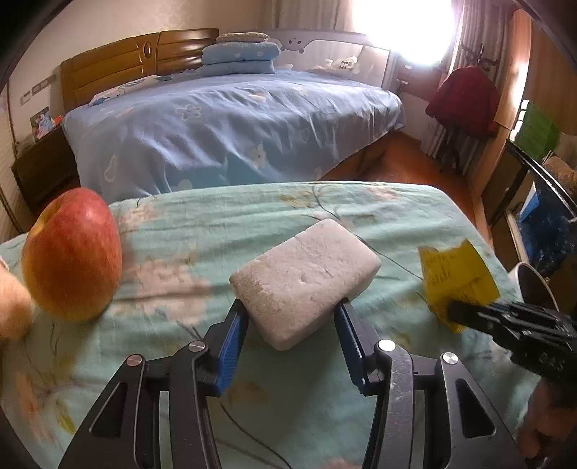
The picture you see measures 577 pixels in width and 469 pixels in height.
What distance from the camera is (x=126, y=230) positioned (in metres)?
0.14

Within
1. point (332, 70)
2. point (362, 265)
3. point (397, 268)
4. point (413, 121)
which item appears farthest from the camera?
point (413, 121)

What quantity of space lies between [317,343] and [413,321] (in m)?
0.06

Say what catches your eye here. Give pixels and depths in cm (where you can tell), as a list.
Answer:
- red apple (72,255)
- green flowered bedcover (224,223): 15.6 cm
- blue bed (224,119): 27.4 cm
- white foam block (307,281): 9.7 cm

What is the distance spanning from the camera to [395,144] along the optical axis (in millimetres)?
1794

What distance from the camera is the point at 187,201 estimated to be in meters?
0.17

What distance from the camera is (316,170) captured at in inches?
19.90

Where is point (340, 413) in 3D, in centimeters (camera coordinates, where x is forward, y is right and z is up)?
(8.3, 2.3, -7.9)

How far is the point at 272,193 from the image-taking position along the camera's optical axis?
7.27 inches

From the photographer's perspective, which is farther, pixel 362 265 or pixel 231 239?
pixel 231 239

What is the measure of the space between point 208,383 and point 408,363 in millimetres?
64

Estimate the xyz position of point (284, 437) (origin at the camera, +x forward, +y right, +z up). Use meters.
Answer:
(0.074, -0.003, -0.086)

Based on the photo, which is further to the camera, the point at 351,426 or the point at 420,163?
the point at 420,163

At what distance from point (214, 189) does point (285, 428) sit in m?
0.18

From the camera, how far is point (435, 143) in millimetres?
1704

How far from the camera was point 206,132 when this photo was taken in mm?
255

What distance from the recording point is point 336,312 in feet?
0.32

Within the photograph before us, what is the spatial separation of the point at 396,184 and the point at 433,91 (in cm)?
235.0
